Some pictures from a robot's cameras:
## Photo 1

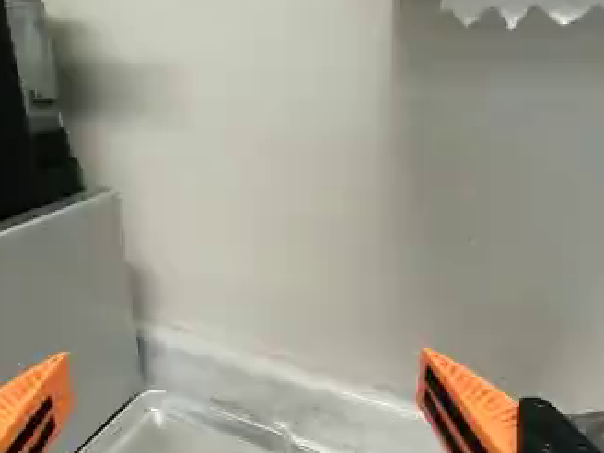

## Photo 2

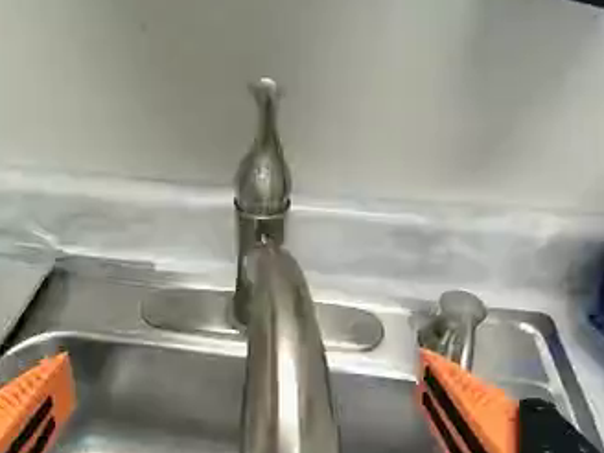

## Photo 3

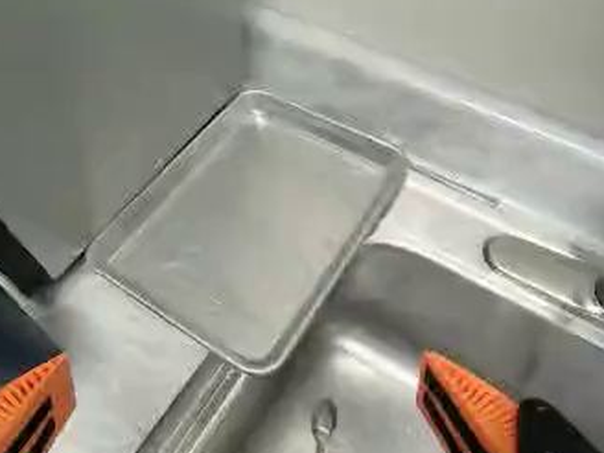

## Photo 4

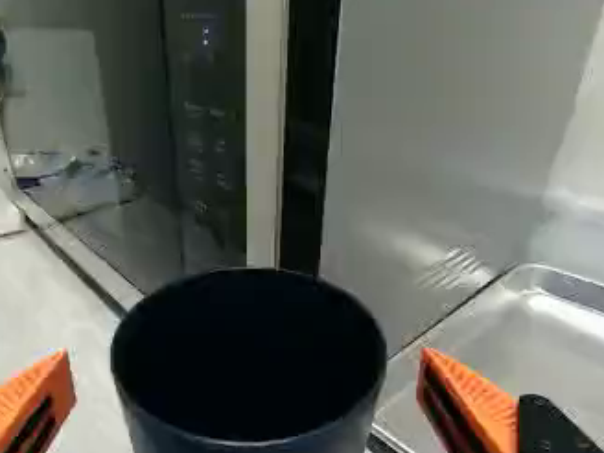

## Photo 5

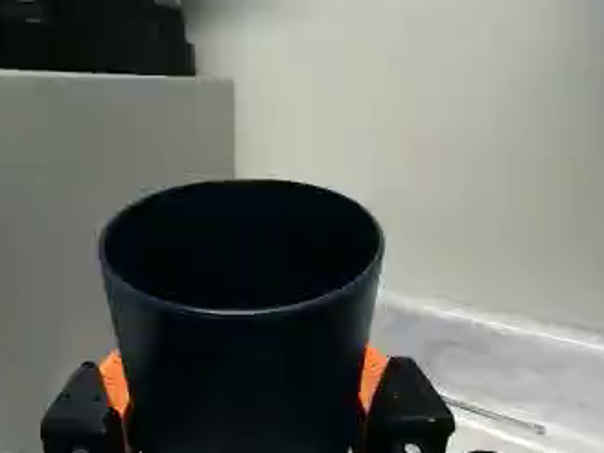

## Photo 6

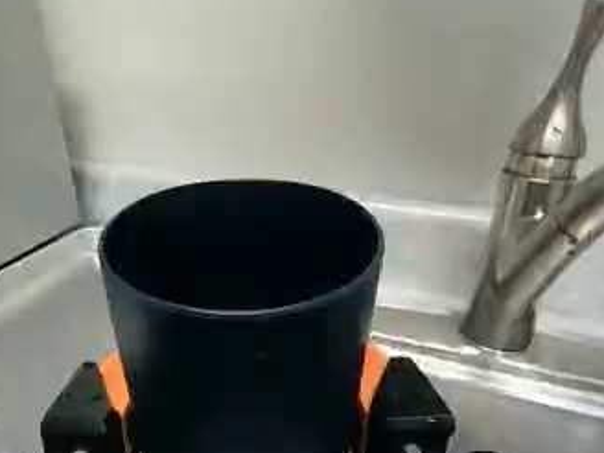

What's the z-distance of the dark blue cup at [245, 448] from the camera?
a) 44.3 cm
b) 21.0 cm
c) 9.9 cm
c) 9.9 cm
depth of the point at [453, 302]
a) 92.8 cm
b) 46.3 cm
b) 46.3 cm
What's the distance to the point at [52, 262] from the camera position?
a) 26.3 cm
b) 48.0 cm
b) 48.0 cm
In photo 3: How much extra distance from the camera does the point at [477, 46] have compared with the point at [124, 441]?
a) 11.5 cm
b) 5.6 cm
a) 11.5 cm
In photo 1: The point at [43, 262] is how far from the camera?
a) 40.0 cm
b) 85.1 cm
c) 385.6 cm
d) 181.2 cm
a) 40.0 cm
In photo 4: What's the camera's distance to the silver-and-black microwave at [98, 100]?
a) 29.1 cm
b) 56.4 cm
a) 29.1 cm
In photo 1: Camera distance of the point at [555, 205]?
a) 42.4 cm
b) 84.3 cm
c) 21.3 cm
a) 42.4 cm
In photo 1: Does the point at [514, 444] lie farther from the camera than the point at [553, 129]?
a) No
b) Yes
a) No
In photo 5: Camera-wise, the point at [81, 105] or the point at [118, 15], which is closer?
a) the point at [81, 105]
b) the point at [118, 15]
a) the point at [81, 105]
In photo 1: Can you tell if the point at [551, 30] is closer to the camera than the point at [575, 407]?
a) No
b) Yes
b) Yes
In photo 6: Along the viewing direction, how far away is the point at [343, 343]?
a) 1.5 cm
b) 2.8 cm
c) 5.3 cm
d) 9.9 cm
d) 9.9 cm
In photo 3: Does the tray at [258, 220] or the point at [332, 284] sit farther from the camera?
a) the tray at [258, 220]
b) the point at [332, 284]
a) the tray at [258, 220]
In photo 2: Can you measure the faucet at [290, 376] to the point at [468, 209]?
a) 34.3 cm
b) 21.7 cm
a) 34.3 cm
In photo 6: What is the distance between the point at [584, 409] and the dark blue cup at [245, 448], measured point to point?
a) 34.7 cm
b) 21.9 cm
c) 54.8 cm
a) 34.7 cm
